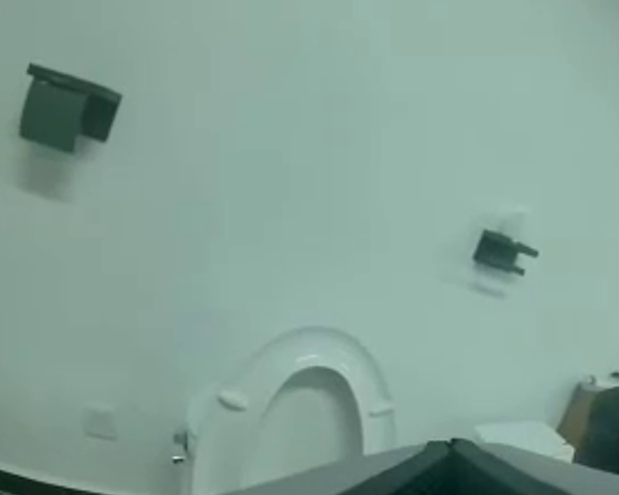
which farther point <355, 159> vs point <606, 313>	point <606, 313>
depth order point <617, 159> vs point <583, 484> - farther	point <617, 159>
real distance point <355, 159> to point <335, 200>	11.0 cm
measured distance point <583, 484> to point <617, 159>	148.2 cm
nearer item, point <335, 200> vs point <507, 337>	point <335, 200>
